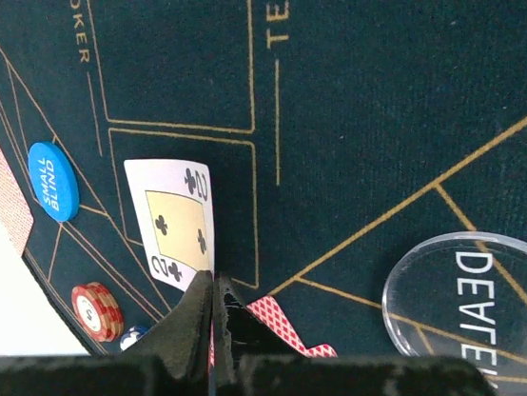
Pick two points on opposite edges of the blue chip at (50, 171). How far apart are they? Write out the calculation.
True size ~ 5.0 cm
Endpoints: (42, 141), (65, 222)
Size in pixels = sqrt((65 - 42)**2 + (222 - 141)**2) = 84 px
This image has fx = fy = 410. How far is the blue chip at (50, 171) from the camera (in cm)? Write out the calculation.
Distance from the camera = focal length * true size / size in pixels = 410 * 5.0 / 84 = 24.4 cm
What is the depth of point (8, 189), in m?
0.313
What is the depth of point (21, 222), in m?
0.318
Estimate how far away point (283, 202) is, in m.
0.145
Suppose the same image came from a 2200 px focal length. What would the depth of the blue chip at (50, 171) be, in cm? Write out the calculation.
Distance from the camera = focal length * true size / size in pixels = 2200 * 5.0 / 84 = 131.0 cm
